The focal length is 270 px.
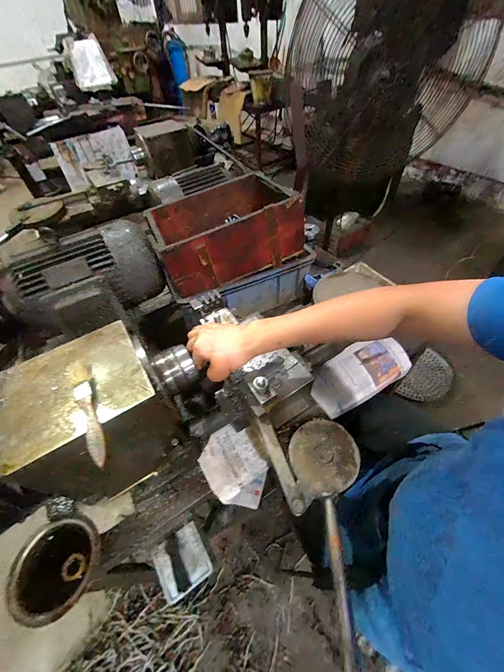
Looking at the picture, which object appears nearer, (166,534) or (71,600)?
(71,600)

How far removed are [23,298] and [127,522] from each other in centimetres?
49.4

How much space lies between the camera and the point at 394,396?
1.387 m

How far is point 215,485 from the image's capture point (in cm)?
54.9

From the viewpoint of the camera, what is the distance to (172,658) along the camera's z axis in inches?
34.10

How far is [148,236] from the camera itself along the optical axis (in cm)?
66.4

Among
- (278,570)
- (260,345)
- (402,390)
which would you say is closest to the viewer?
(260,345)

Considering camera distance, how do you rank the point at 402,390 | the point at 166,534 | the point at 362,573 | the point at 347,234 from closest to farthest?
the point at 362,573
the point at 166,534
the point at 402,390
the point at 347,234

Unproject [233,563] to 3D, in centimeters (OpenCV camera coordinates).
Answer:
(-6.9, 84.9, 102.4)

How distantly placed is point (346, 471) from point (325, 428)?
65 mm

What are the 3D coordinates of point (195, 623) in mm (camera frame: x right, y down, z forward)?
(-188, 964, 920)

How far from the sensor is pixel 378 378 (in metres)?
0.658

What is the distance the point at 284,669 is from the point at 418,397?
46.61 inches

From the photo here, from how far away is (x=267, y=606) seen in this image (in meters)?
0.953

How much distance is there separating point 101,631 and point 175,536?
760 millimetres

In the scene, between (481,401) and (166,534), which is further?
(481,401)

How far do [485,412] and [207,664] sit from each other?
1.421m

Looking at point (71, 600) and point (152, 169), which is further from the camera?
point (152, 169)

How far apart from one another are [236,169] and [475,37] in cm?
128.8

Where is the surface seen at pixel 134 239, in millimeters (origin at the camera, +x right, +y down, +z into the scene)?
(-263, -216, 613)

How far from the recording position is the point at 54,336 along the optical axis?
60.3 centimetres

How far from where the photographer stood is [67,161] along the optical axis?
84.25 inches

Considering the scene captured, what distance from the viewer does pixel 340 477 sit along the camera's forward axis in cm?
38.8
